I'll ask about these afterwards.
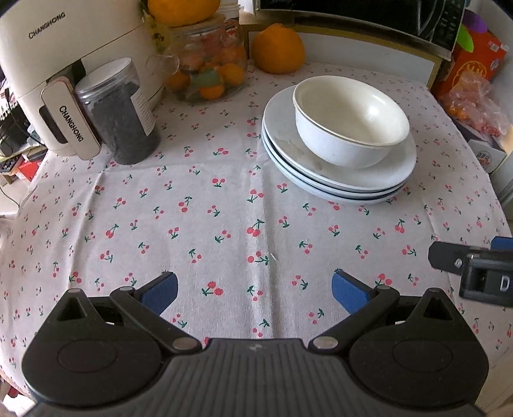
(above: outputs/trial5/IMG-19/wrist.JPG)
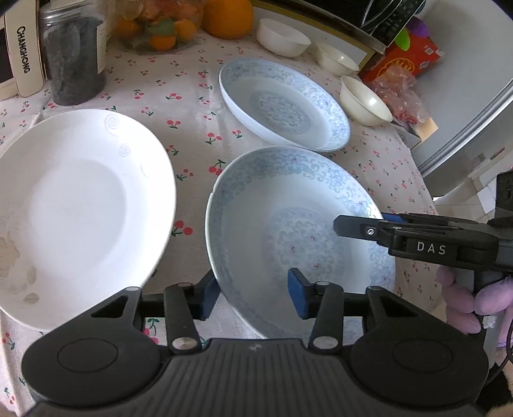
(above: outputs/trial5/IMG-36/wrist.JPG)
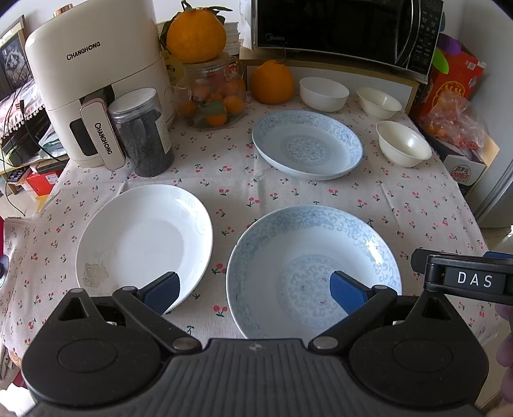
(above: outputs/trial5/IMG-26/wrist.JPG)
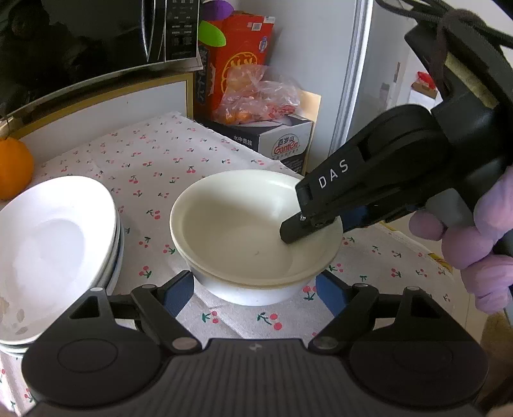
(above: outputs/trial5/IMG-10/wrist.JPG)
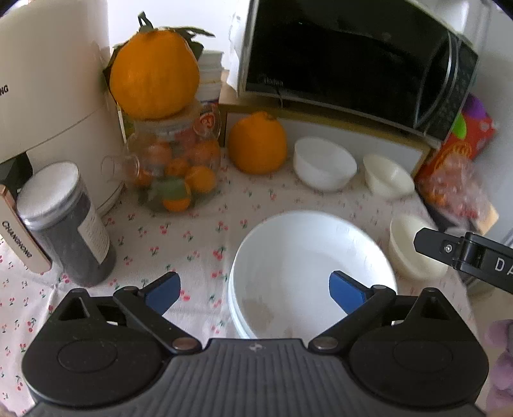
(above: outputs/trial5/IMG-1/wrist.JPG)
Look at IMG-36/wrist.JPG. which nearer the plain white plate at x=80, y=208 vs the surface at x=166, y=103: The plain white plate at x=80, y=208.
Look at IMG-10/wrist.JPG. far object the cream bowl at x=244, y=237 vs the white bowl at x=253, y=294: The cream bowl.
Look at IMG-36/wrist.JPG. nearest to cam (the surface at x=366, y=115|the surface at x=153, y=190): The surface at x=153, y=190.
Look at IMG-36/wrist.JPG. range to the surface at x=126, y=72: 228 millimeters.
